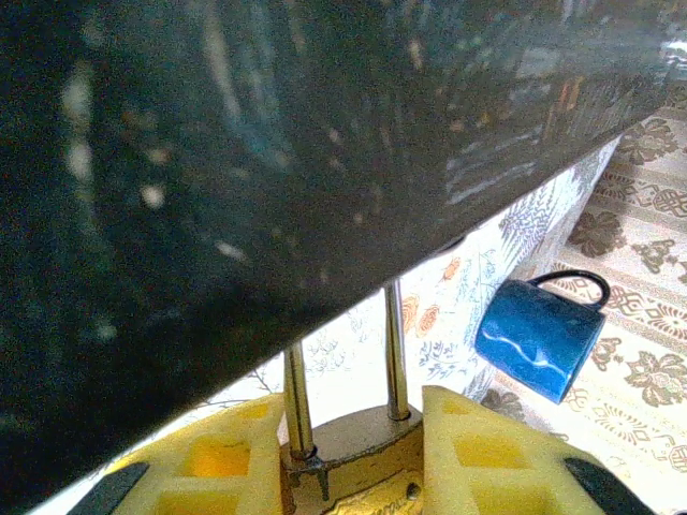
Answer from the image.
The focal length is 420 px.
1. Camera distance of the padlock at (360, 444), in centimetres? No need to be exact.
Approximately 8 cm.
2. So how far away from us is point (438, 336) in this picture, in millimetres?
About 315 mm.
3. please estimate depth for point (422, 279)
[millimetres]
Around 253 mm.
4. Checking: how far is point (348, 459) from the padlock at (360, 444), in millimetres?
Close to 5 mm.
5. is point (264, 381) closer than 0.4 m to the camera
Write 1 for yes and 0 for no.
1
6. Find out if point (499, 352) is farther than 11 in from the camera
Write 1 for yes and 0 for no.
1
